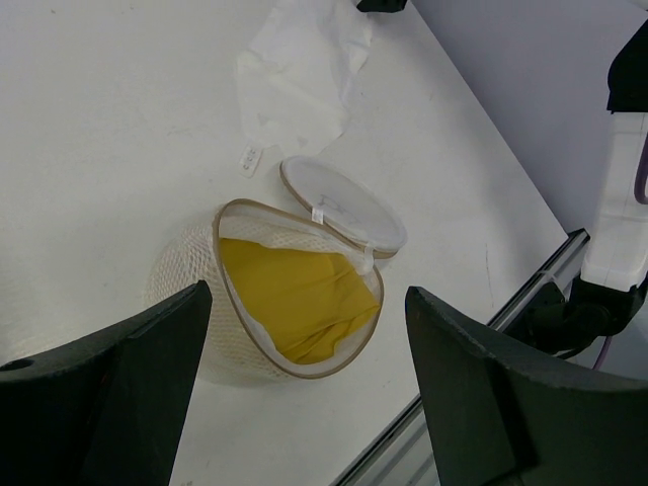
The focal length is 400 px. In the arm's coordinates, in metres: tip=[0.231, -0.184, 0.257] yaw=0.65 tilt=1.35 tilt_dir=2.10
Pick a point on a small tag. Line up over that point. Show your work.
Small tag: at (250, 156)
Where the gripper would land: (189, 370)
Offset right in the picture ≈ 0.032 m
Offset up in the picture ≈ 0.239 m
Picture right, in the arm's axes = (cos(yaw), sin(yaw)) = (cos(0.65), sin(0.65)) = (0.796, 0.605)
Picture up, in the arm's axes = (-sin(yaw), cos(yaw)) = (-0.605, 0.796)
Move = offset right * picture right + offset up * picture up = 0.032 * (0.796, 0.605) + 0.239 * (-0.605, 0.796) = (-0.119, 0.210) m
Target = tip + move = (0.231, -0.184) + (-0.119, 0.210) = (0.112, 0.026) m
Length of the move = sqrt((-0.119)^2 + 0.210^2) = 0.241 m
Lined up already (within 0.02 m)? 0.241 >= 0.02, so no
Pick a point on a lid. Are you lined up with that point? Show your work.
Lid: at (338, 201)
Where the gripper would land: (189, 370)
Offset right in the picture ≈ 0.140 m
Offset up in the picture ≈ 0.201 m
Picture right, in the arm's axes = (cos(yaw), sin(yaw)) = (cos(0.65), sin(0.65)) = (0.796, 0.605)
Picture up, in the arm's axes = (-sin(yaw), cos(yaw)) = (-0.605, 0.796)
Move = offset right * picture right + offset up * picture up = 0.140 * (0.796, 0.605) + 0.201 * (-0.605, 0.796) = (-0.010, 0.245) m
Target = tip + move = (0.231, -0.184) + (-0.010, 0.245) = (0.221, 0.061) m
Length of the move = sqrt((-0.010)^2 + 0.245^2) = 0.245 m
Lined up (within 0.02 m)? 0.245 >= 0.02, so no
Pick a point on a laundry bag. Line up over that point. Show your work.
Laundry bag: at (351, 230)
Where the gripper would land: (189, 370)
Offset right in the picture ≈ 0.117 m
Offset up in the picture ≈ 0.127 m
Picture right, in the arm's axes = (cos(yaw), sin(yaw)) = (cos(0.65), sin(0.65)) = (0.796, 0.605)
Picture up, in the arm's axes = (-sin(yaw), cos(yaw)) = (-0.605, 0.796)
Move = offset right * picture right + offset up * picture up = 0.117 * (0.796, 0.605) + 0.127 * (-0.605, 0.796) = (0.016, 0.172) m
Target = tip + move = (0.231, -0.184) + (0.016, 0.172) = (0.247, -0.012) m
Length of the move = sqrt(0.016^2 + 0.172^2) = 0.173 m
Lined up already (within 0.02 m)? 0.173 >= 0.02, so no
